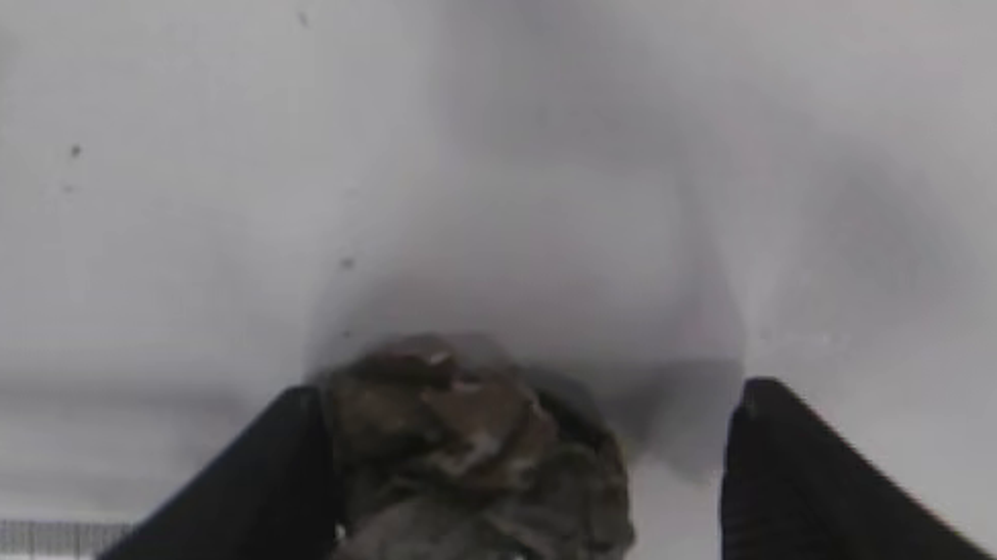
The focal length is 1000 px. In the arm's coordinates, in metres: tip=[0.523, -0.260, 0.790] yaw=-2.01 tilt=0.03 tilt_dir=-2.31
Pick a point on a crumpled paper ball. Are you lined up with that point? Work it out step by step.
Crumpled paper ball: at (468, 518)
Going straight down, the gripper lands at: (523, 414)
Error right in the image: about -0.007 m
Error up in the image: about -0.001 m
Image right, in the arm's axes = (cos(yaw), sin(yaw)) = (cos(-2.01), sin(-2.01)) = (-0.425, -0.905)
Image up, in the arm's axes = (-sin(yaw), cos(yaw)) = (0.905, -0.425)
Move = error right * image right + error up * image up = -0.007 * (-0.425, -0.905) + (-0.001) * (0.905, -0.425) = (0.002, 0.007) m
New position = tip + move = (0.523, -0.260) + (0.002, 0.007) = (0.525, -0.253) m
Length of the move = sqrt(0.002^2 + 0.007^2) = 0.007 m
Lined up (within 0.02 m)? 0.007 < 0.02, so yes
